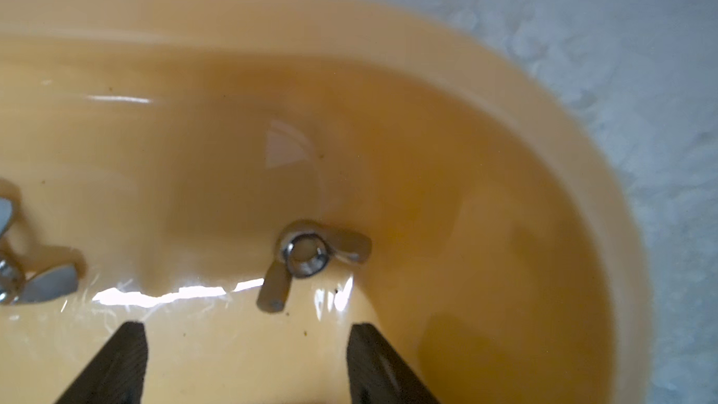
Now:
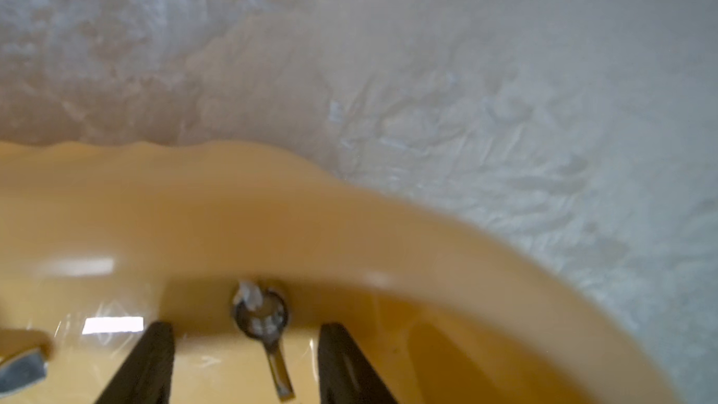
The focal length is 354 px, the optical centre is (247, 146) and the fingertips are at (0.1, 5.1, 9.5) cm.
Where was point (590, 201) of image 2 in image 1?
[599, 134]
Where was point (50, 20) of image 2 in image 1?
out of view
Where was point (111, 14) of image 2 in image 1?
out of view
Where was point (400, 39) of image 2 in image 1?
out of view
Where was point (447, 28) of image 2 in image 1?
out of view
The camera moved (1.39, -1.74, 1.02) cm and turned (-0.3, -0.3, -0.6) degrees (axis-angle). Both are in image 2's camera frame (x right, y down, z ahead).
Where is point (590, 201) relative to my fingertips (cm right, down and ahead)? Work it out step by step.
Match in image 1: (599, 134)
Lens distortion: small
With the camera's turn undone = (599, 134) rotated by (0.3, 0.3, 0.6) degrees = (603, 136)
Parallax in y = 136 − 201 = -65 px
Pixels from centre = 136 − 146 = -10 px
Depth = (focal length × move down − pixels from centre × move ahead) / parallax = (354 × (-1.74) − (-10) × 1.02) / (-65) = (-615.96 − (-10.2)) / (-65) = -605.76 / (-65) = 9.3 cm
Right of the camera = (x − centre x) × depth / focal length = (590 − 247) × 9.3 / 354 = 9.0 cm
Down from the camera = (y − centre y) × depth / focal length = (201 − 146) × 9.3 / 354 = 1.4 cm
From the fingertips = (right, down, depth) − fingertips = (9.0, 1.4, 9.3) − (0.1, 5.1, 9.5) = (8.9, -3.7, -0.2) cm
Would the fingertips close on that exact spot? no
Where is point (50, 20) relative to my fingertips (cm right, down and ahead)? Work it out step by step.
Match in image 1: out of view, so can't triangulate
Estimated depth ≈ 8.2 cm
Right of the camera ≈ -4.6 cm
Down from the camera ≈ -2.7 cm
From the fingertips = (right, down, depth) − fingertips = (-4.6, -2.7, 8.2) − (0.1, 5.1, 9.5) = (-4.7, -7.8, -1.3) cm
Would the fingertips close on that exact spot? no
